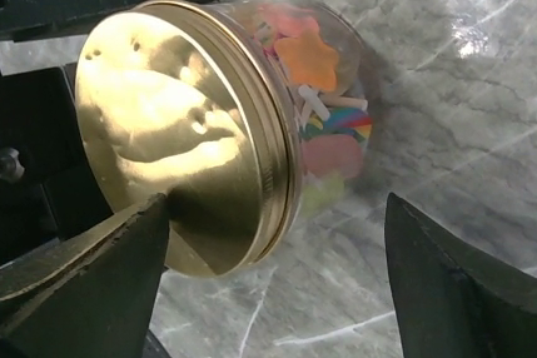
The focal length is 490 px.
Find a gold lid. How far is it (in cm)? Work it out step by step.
Pixel: (180, 117)
Edge pixels: (138, 8), (238, 266)
Apparent size = sqrt((238 - 138)**2 + (266 - 8)**2) = 277 px
True size ~ 7.5 cm
Depth = focal length * true size / apparent size = 490 * 7.5 / 277 = 13.3 cm
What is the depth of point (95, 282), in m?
0.10
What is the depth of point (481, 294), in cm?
7.6
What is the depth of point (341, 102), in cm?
14.6
